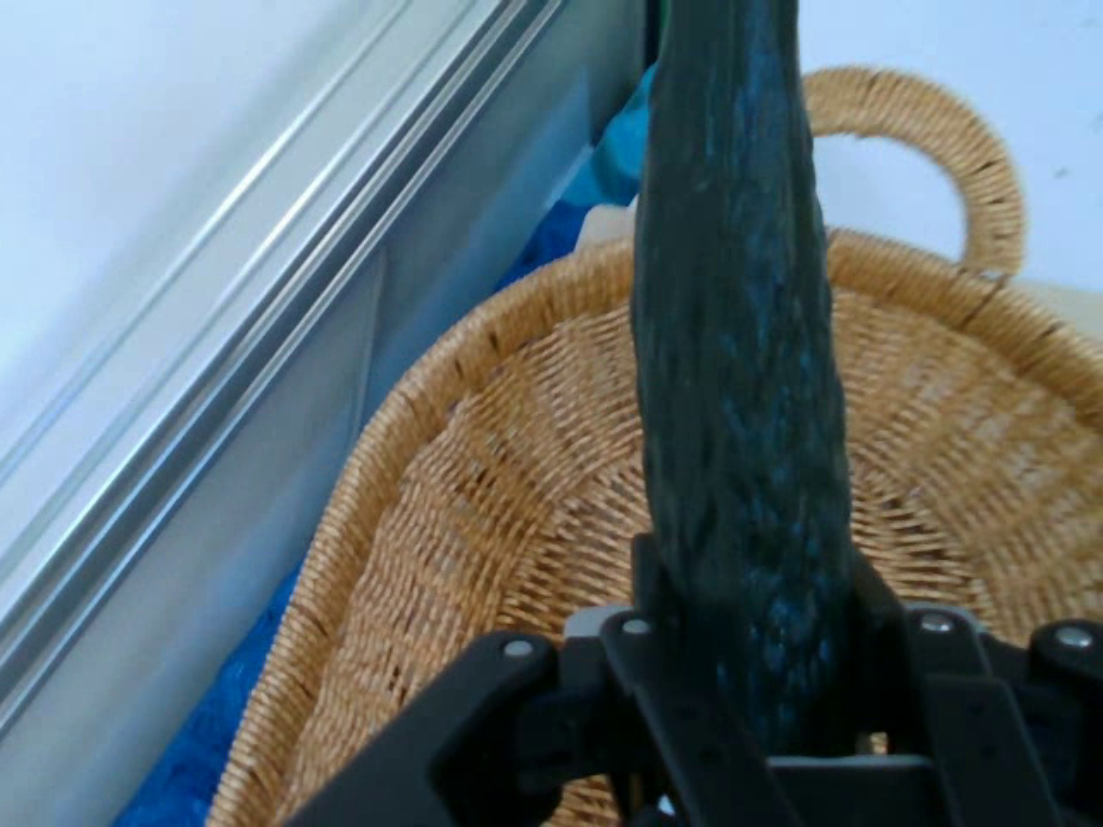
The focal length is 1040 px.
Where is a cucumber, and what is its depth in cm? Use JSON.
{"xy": [743, 345], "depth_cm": 14.2}
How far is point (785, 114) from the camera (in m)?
0.14
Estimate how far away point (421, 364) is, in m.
0.33
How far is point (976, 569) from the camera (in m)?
0.35
